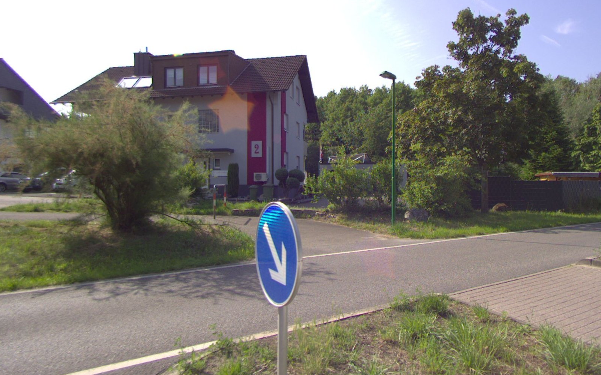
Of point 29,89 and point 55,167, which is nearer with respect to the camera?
point 55,167

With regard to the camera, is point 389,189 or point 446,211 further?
point 446,211

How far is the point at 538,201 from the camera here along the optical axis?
61.8 feet

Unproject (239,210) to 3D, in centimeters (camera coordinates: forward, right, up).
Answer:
(1449, -235, -85)

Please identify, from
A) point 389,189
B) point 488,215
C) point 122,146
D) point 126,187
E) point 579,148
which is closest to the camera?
point 122,146

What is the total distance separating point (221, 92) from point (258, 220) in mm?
15043

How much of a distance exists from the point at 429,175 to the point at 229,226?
9208 mm

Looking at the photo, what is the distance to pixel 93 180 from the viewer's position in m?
8.88

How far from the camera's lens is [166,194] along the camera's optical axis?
8997 mm

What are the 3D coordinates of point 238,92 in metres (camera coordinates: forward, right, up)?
(24.37, -4.07, 5.97)

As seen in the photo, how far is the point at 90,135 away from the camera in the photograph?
26.1 ft

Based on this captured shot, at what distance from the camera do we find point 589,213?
14.5 metres

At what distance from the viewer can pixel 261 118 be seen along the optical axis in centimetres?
2408

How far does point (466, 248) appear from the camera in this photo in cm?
759

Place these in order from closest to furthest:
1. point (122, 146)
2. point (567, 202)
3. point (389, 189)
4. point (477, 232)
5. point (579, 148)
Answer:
point (122, 146) → point (477, 232) → point (389, 189) → point (567, 202) → point (579, 148)

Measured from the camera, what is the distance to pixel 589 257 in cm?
640

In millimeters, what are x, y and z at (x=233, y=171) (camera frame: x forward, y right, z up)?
(23392, -4181, 963)

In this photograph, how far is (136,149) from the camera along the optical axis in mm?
8246

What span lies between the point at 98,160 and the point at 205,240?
2.90 metres

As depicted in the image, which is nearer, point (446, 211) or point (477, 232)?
point (477, 232)

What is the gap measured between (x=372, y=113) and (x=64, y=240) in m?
46.2

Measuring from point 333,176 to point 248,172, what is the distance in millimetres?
10614

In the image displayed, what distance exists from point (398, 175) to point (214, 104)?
15187mm
